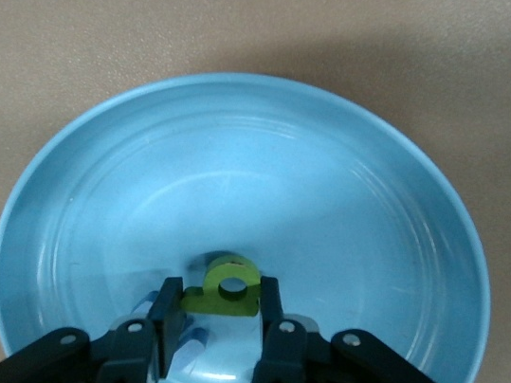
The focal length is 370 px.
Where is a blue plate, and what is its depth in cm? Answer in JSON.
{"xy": [184, 171], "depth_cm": 15.6}
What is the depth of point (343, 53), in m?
0.144
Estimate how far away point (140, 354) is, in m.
0.099
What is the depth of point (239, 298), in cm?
15.0
